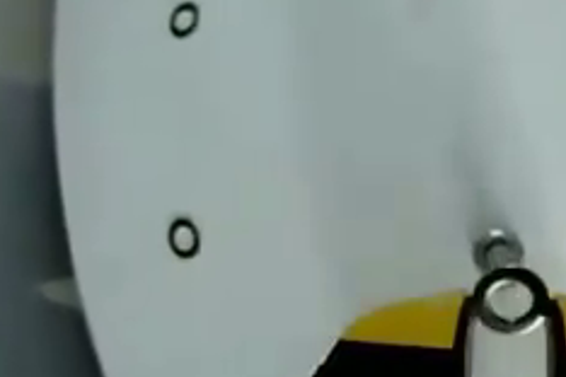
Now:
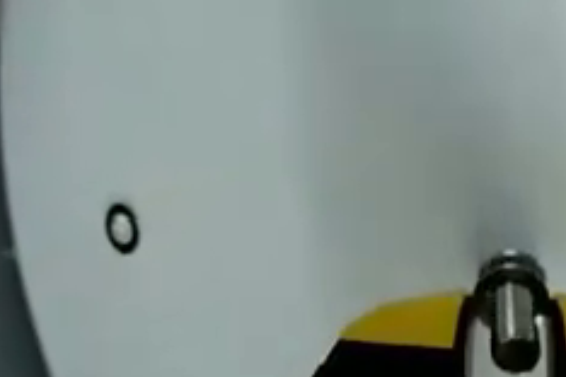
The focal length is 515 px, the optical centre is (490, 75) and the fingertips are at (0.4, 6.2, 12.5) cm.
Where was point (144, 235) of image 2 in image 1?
[203, 243]
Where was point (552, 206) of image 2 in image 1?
[541, 215]
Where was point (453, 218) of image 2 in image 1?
[454, 222]
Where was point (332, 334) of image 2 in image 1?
[333, 334]
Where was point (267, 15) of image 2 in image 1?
[299, 69]
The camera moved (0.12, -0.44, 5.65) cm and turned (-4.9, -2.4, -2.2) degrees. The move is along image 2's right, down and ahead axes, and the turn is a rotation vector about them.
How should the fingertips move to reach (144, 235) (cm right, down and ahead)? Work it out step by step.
In image 1: (203, 243)
Lens distortion: too large to triangulate
Estimated depth ~ 14.5 cm
Right of the camera ~ -12.2 cm
Down from the camera ~ 5.6 cm
From the fingertips = (right, down, depth) - fingertips = (-12.2, 5.6, 14.5) - (0.4, 6.2, 12.5) = (-12.6, -0.6, 2.0) cm
Is that point where the fingertips would close? no
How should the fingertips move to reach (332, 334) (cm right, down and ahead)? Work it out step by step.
In image 1: (333, 334)
Lens distortion: too large to triangulate
Estimated depth ~ 13.9 cm
Right of the camera ~ -4.9 cm
Down from the camera ~ 8.0 cm
From the fingertips = (right, down, depth) - fingertips = (-4.9, 8.0, 13.9) - (0.4, 6.2, 12.5) = (-5.3, 1.8, 1.4) cm
Is that point where the fingertips would close? no
